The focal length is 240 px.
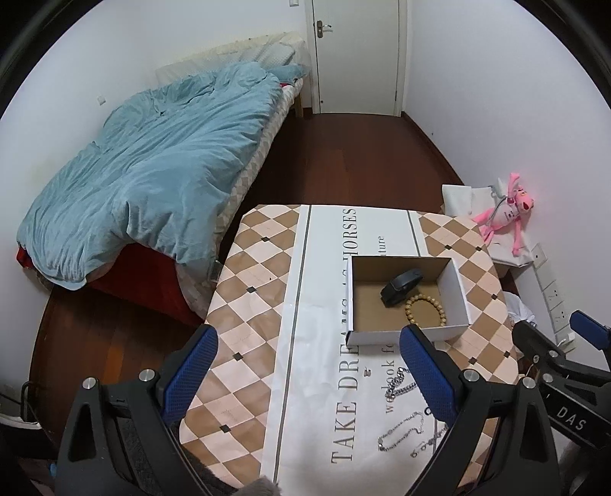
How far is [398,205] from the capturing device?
1167 millimetres

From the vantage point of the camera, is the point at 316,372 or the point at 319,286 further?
the point at 319,286

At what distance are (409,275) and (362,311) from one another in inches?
3.71

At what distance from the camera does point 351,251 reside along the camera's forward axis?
0.44 m

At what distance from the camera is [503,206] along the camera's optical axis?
0.69 metres

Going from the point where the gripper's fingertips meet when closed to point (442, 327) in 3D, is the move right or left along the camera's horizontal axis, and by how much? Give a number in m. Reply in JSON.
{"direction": "right", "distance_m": 0.180}

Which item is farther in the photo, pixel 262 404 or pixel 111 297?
pixel 111 297

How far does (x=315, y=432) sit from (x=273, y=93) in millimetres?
1280

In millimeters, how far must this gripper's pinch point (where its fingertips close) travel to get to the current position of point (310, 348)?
227

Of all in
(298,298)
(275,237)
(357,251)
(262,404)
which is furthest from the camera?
(275,237)

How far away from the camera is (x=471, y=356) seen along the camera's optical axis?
0.29 metres

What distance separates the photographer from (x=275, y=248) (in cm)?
45.6

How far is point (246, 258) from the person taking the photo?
0.45 meters

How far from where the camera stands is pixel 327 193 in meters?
1.25

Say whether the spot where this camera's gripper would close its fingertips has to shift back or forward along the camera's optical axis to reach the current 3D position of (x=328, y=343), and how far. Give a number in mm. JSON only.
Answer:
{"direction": "forward", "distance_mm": 208}

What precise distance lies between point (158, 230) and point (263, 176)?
1116 millimetres

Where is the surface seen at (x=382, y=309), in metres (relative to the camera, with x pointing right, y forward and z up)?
(0.122, 0.362, -0.082)

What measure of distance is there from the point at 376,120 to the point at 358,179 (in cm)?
112.6

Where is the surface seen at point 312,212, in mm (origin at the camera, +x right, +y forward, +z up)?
(13, 511, 104)

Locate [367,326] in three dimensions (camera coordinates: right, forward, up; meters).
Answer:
(0.093, 0.348, -0.105)

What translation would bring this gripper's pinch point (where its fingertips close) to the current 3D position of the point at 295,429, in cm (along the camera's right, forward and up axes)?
(-1.6, 13.1, -19.9)

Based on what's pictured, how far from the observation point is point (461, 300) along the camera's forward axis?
0.29 meters

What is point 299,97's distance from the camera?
1852 millimetres

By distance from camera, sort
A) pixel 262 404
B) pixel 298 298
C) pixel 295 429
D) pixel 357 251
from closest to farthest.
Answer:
pixel 295 429 → pixel 262 404 → pixel 298 298 → pixel 357 251

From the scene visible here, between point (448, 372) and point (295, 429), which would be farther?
point (295, 429)

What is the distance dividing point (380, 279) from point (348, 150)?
1435 mm

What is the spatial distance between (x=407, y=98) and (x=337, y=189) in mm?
1536
